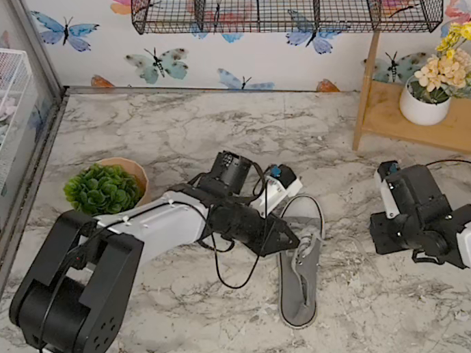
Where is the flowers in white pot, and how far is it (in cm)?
(427, 97), 102.1 cm
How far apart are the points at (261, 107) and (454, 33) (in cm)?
48.5
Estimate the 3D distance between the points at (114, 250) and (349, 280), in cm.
54.0
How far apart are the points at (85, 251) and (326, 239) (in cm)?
52.8
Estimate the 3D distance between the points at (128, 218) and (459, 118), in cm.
74.9
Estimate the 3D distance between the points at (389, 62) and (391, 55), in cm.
1.9
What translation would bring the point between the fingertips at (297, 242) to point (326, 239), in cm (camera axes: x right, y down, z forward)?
5.7, 0.8, 6.7
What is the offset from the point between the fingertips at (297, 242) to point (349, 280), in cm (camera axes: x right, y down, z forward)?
9.5, 7.3, 2.5
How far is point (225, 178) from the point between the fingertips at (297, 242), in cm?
21.2
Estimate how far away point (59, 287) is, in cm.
51.2
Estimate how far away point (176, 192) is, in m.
0.704
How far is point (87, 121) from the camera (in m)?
1.184
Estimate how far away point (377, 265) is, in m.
0.954
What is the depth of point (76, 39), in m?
1.162
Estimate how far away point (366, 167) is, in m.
1.094
